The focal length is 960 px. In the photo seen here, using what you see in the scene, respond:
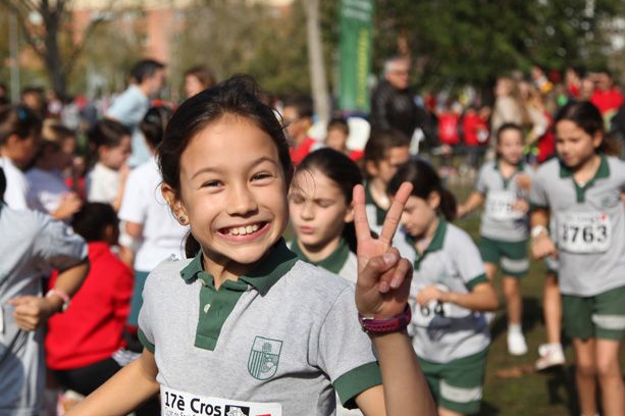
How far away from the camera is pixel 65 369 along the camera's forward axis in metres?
5.53

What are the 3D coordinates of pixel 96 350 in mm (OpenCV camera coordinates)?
(-1250, 823, 5570)

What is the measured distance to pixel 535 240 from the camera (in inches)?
225

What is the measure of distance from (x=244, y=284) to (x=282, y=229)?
0.54ft

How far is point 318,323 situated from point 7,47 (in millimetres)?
77987

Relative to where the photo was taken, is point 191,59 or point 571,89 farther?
point 191,59

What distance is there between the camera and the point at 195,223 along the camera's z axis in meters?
2.31

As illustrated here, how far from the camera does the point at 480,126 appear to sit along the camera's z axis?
21500 millimetres

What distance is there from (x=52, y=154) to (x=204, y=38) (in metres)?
51.0

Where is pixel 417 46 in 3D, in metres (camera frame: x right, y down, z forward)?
(4.20, -6.46, 38.65)

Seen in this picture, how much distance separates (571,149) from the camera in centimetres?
556

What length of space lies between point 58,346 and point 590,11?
107ft

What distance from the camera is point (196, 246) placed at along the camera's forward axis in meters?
2.73

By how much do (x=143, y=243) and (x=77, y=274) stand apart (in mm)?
2210

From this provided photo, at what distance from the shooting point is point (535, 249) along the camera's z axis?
18.4 ft

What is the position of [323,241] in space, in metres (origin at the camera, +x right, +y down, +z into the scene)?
(0.05, 0.14, 4.12)

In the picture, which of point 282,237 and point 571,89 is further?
point 571,89

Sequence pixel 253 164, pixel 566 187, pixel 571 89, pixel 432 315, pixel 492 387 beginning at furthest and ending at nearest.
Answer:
pixel 571 89
pixel 492 387
pixel 566 187
pixel 432 315
pixel 253 164

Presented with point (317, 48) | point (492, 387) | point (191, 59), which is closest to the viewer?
point (492, 387)

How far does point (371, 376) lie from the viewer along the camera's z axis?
2107 millimetres

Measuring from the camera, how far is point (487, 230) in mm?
8383

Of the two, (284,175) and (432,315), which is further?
(432,315)

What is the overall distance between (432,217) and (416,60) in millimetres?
35033
